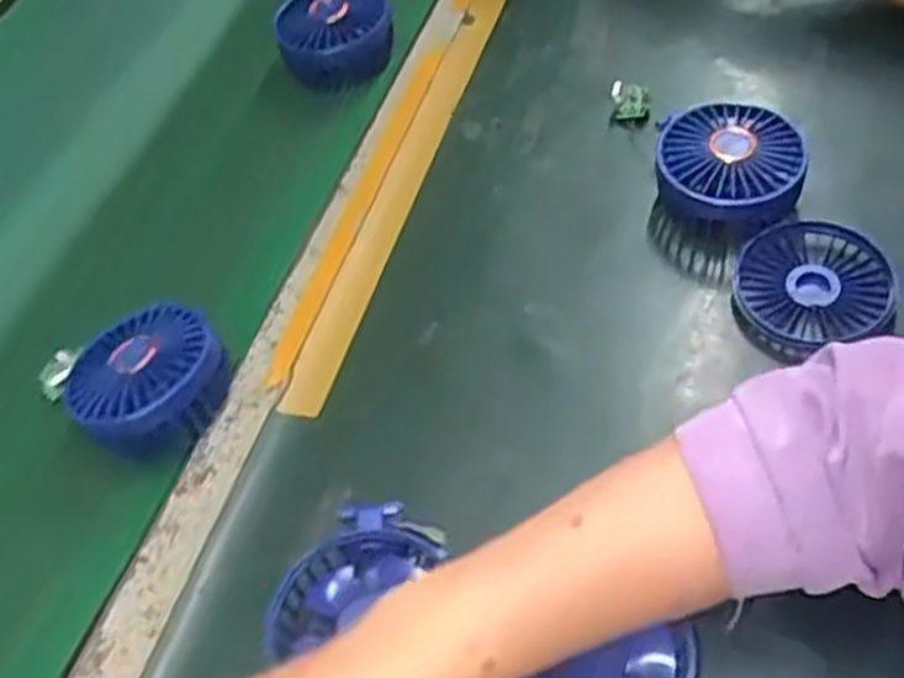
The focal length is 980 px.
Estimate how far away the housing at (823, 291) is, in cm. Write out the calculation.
Edges: (730, 291), (897, 291)
True size ≈ 9.5 cm
Apparent size = 897 − 730 = 167 px
Distance from the camera = focal length × true size ÷ apparent size = 980 × 9.5 ÷ 167 = 55.7 cm
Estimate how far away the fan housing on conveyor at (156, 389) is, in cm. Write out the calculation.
Edges: (67, 379), (230, 379)
True size ≈ 9.2 cm
Apparent size = 230 − 67 = 163 px
Distance from the camera = focal length × true size ÷ apparent size = 980 × 9.2 ÷ 163 = 55.3 cm
